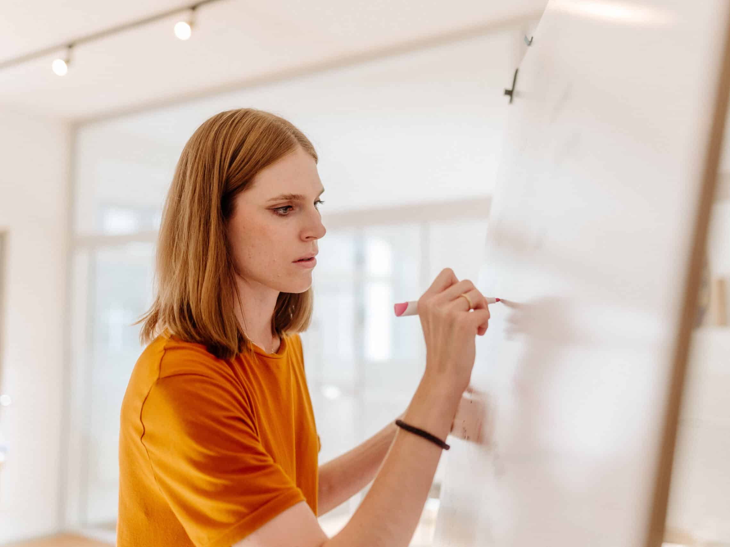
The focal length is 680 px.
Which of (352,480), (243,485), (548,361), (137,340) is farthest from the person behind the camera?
(137,340)

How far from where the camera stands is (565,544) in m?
0.35

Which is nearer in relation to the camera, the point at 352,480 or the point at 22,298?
the point at 352,480

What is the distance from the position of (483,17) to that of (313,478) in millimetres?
2410

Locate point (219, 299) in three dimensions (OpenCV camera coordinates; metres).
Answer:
(-0.19, 0.03, 0.87)

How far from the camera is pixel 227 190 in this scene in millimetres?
872

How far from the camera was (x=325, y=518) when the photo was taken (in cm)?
329

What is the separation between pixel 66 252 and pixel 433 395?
174 inches

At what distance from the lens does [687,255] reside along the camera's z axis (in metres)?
0.26

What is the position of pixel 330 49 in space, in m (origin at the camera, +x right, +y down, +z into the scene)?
(-0.16, -1.08, 3.27)

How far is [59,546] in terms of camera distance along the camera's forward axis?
4.13 metres

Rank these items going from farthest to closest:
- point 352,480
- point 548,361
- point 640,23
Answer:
point 352,480 → point 548,361 → point 640,23

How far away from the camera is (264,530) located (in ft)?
2.17

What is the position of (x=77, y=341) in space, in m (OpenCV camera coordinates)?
(-1.89, 0.45, 4.47)

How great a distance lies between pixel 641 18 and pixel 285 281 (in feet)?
1.91

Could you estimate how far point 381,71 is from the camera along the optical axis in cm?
332

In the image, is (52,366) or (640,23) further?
(52,366)

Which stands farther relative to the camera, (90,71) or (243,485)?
(90,71)

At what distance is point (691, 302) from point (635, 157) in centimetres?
10

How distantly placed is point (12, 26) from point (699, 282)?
3369 mm

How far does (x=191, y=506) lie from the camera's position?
2.27ft

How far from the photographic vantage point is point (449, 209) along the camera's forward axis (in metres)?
3.07

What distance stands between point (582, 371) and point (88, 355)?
14.8ft
